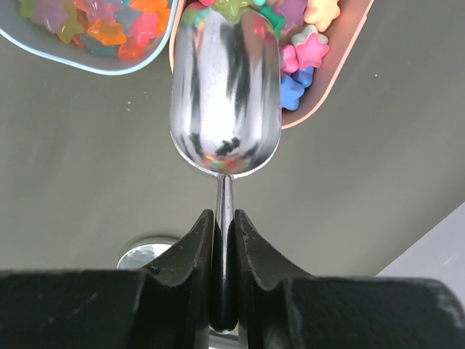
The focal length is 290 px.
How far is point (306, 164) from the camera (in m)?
0.260
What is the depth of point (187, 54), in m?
0.122
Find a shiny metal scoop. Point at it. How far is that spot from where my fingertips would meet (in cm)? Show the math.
Where the fingertips would meet: pixel (225, 215), depth ≈ 14.9 cm
Shiny metal scoop: pixel (227, 86), depth ≈ 12.2 cm
Forward = object depth − fingertip depth = 12.2 − 14.9 = -2.7 cm
Right of the fingertips ≈ 0.1 cm
Down from the fingertips ≈ -5.9 cm
Distance = √(forward² + right² + down²) = √((-2.7)² + 0.1² + (-5.9)²) = 6.5 cm
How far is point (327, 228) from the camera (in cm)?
30.7
